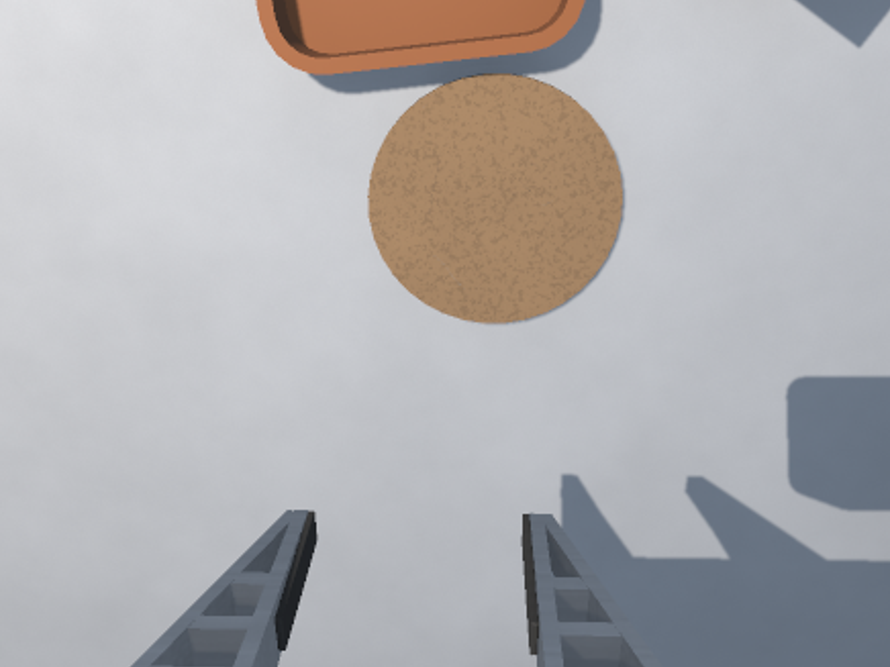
(1) How far must I push the gripper forward so the fingertips line up with the coaster at (x=495, y=198) in mm?
Solution: 179 mm.
(2) how far should the hand go to the side and up or down to be in front of the coaster at (x=495, y=198)
In mm, please.
Solution: 16 mm to the right; 8 mm up.
(3) Is the spot at (x=90, y=415) inside 120 mm of the manipulator's finger tips? True or false?
Solution: False.
